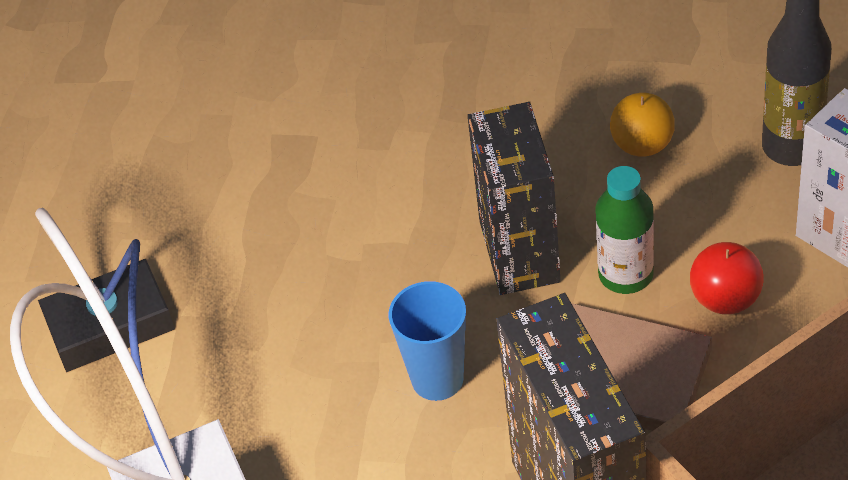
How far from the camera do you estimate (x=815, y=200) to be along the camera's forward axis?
6.010ft

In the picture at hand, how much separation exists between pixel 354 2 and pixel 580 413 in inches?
30.13

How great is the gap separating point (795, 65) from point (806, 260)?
18.7 centimetres

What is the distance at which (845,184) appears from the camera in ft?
5.85

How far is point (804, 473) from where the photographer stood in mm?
1725

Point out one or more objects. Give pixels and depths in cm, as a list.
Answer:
- cup (430, 322): 180.3 cm

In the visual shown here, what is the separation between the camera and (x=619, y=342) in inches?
71.24

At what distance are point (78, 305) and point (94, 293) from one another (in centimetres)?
32.4

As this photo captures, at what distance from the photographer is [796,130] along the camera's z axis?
190.7cm

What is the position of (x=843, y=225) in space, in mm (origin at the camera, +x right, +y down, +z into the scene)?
(389, -13, 1825)

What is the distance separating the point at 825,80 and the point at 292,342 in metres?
0.56

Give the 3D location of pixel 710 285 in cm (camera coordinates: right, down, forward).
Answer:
(26.3, 4.2, 180.3)

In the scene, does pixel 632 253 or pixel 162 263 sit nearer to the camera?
pixel 632 253

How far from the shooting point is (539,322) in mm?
1586

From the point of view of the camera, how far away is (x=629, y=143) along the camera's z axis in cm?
194.2

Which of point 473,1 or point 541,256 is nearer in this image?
point 541,256

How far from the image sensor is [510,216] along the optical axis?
1.79 meters

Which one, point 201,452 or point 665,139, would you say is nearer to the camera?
point 201,452
